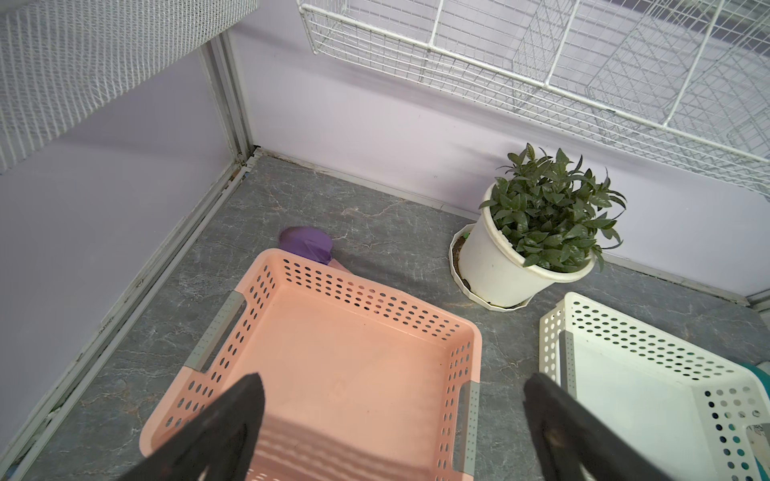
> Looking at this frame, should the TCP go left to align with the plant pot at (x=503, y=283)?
no
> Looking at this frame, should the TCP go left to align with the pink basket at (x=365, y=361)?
yes
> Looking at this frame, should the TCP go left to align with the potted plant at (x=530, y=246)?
no
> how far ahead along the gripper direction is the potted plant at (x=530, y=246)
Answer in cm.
approx. 24.2 cm
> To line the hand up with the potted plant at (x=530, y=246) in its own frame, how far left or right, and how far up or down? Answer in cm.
right by 18.3 cm, then down by 7.9 cm
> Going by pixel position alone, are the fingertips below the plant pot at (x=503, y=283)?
yes
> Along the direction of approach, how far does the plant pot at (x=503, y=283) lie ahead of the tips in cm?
approx. 26.3 cm
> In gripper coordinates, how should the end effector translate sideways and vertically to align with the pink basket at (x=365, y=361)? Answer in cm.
left by 3.2 cm, then down by 22.4 cm
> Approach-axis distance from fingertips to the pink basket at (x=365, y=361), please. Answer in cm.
approx. 19.7 cm
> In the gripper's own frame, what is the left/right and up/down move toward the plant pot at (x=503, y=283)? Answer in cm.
right by 17.0 cm, then down by 14.8 cm
